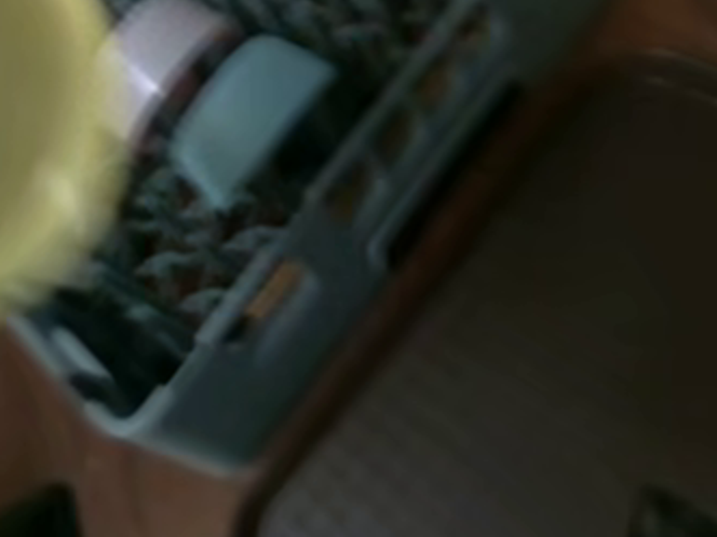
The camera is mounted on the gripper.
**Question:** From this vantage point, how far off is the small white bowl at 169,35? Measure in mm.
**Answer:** About 452 mm

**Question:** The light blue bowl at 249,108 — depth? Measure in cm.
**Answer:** About 39.2 cm

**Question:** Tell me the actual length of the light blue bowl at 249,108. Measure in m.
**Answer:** About 0.101 m

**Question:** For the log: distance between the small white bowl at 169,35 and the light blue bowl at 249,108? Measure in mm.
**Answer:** About 105 mm

